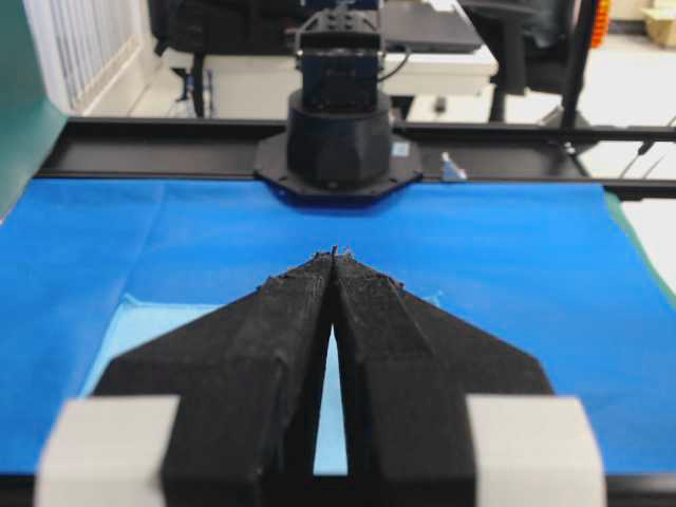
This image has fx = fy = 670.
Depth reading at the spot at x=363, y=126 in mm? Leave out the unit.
752
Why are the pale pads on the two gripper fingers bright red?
They are white, not red.
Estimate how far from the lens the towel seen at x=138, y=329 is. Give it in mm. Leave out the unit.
589
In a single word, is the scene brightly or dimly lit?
Brightly
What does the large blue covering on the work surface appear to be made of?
It appears to be made of fabric.
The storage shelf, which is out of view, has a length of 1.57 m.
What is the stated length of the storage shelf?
The stated length of the storage shelf is 1.57 m.
